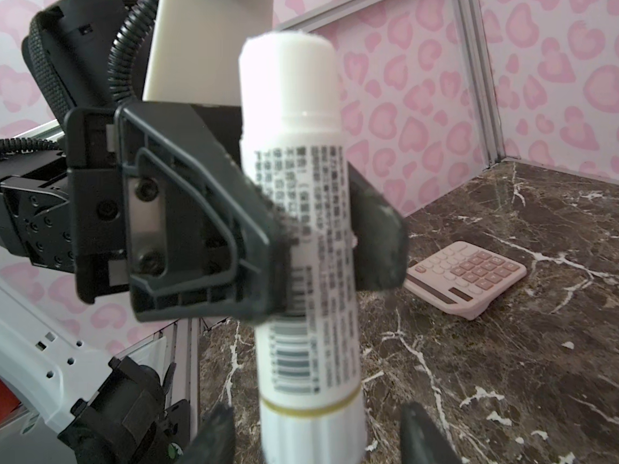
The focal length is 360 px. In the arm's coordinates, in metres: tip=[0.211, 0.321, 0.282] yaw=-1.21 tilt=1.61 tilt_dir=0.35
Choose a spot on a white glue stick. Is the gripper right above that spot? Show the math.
White glue stick: at (291, 145)
Spot straight below the gripper: (311, 395)
Gap right in the image ≈ 0.020 m, ignoring height (the point only appears left of the landing spot because of the viewpoint)
Gap up in the image ≈ 0.007 m
Image right, in the arm's axes = (cos(yaw), sin(yaw)) = (cos(-1.21), sin(-1.21)) = (0.353, -0.936)
Image up, in the arm's axes = (-sin(yaw), cos(yaw)) = (0.936, 0.353)
Move = gap right × image right + gap up × image up = 0.020 × (0.353, -0.936) + 0.007 × (0.936, 0.353) = (0.014, -0.016) m
Target = tip + move = (0.211, 0.321) + (0.014, -0.016) = (0.225, 0.305) m
Length of the move = √(0.014² + (-0.016)²) = 0.021 m
Lined up (within 0.02 m)? 0.021 ≥ 0.02, so no
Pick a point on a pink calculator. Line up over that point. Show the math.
Pink calculator: at (462, 277)
Spot straight below the gripper: (311, 395)
Gap right in the image ≈ 0.110 m
Gap up in the image ≈ 0.331 m
Image right, in the arm's axes = (cos(yaw), sin(yaw)) = (cos(-1.21), sin(-1.21)) = (0.353, -0.936)
Image up, in the arm's axes = (-sin(yaw), cos(yaw)) = (0.936, 0.353)
Move = gap right × image right + gap up × image up = 0.110 × (0.353, -0.936) + 0.331 × (0.936, 0.353) = (0.349, 0.014) m
Target = tip + move = (0.211, 0.321) + (0.349, 0.014) = (0.560, 0.335) m
Length of the move = √(0.349² + 0.014²) = 0.349 m
Lined up already (within 0.02 m)? 0.349 ≥ 0.02, so no
